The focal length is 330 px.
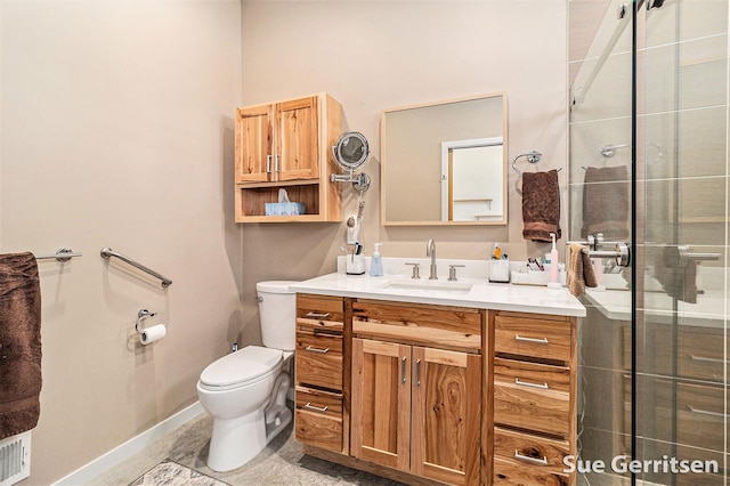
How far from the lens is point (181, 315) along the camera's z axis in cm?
199

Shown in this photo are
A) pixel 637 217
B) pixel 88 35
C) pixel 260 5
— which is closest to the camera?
pixel 637 217

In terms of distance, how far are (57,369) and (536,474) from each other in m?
1.97

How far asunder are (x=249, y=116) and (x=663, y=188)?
2.08 metres

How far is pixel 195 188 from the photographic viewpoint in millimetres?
2057

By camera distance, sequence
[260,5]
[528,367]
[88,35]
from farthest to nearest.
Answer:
[260,5]
[88,35]
[528,367]

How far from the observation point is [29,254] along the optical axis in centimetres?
125

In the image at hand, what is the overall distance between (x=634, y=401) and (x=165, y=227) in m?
2.21

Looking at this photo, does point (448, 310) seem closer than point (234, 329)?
Yes

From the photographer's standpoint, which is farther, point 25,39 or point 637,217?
point 25,39

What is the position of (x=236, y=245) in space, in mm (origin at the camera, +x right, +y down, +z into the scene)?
(-937, 21, 2408)

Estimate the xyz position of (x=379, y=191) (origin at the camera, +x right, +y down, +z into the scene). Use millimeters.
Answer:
(88, -320, 2035)

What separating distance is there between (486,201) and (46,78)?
207 cm

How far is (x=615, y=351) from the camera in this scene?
1.19 metres

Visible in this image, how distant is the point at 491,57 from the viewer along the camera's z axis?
1.78 metres

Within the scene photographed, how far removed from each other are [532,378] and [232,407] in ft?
4.36

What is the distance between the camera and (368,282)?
1.74 meters

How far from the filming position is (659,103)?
0.88 meters

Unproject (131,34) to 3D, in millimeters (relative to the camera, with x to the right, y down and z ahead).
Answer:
(-1187, -1060, 1680)

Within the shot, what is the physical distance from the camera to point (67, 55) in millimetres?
1431

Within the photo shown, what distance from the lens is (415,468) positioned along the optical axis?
1.37 m

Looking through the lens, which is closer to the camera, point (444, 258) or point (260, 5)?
point (444, 258)

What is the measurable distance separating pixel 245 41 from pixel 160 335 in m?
2.08
